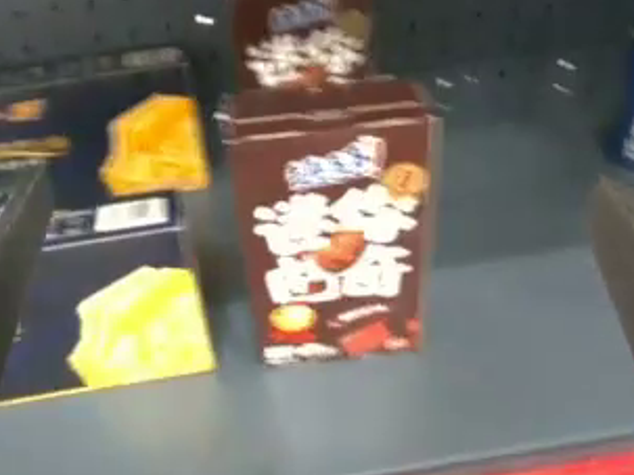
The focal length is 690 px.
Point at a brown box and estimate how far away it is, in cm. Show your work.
Pixel: (331, 145)
Edge pixels: (242, 229), (434, 212)
Apparent span = sqrt((434 - 242)^2 + (229 - 212)^2) = 193 px
Actual span: about 9.2 cm
Depth = focal length * actual span / apparent span = 690 * 9.2 / 193 = 32.9 cm
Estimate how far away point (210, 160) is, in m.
0.546
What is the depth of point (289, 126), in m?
0.298
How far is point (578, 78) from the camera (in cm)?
55.5
